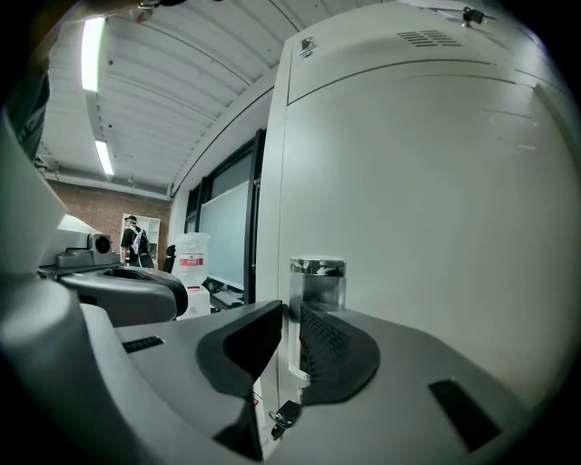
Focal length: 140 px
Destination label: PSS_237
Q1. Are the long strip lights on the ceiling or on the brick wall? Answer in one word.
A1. Ceiling

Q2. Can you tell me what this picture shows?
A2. A wide-angle view from a robot's gripper with its dark fingertips up against a large pale cabinet, in a room with a white ribbed ceiling, strip lights and a brick wall at the back.

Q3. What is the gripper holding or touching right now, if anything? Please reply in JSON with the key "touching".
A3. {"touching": "shiny metal handle"}

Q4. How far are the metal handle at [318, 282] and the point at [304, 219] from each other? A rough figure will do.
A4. Approximately 5 cm.

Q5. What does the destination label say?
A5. The destination label says PSS_237.

